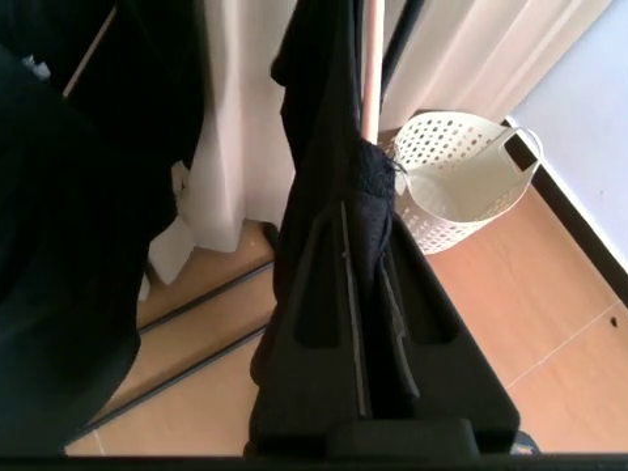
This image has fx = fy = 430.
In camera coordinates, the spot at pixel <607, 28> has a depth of 117.9 centimetres.
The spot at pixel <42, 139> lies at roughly 24.8 centimetres from the camera.
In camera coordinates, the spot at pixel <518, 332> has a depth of 136.9 centimetres.
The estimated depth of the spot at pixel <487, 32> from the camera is 91.3 centimetres.
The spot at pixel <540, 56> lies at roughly 120.8 centimetres from the camera.
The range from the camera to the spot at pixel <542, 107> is 146.6 centimetres.
